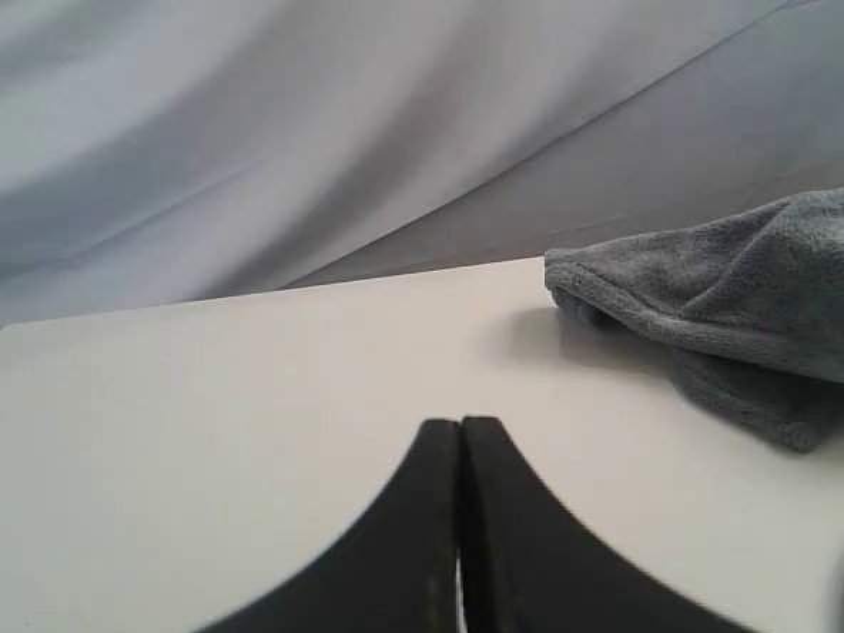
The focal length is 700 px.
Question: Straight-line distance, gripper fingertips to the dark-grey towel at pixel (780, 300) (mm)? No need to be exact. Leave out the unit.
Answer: 373

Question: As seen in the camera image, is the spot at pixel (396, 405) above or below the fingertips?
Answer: above

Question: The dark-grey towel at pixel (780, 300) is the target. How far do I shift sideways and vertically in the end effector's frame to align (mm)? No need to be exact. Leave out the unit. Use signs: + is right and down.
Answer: [198, 74]

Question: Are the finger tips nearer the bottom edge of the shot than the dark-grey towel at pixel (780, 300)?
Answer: yes

